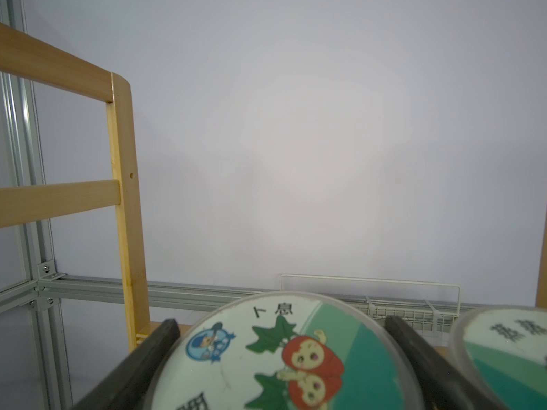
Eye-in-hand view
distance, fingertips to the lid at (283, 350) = 0.7 inches.
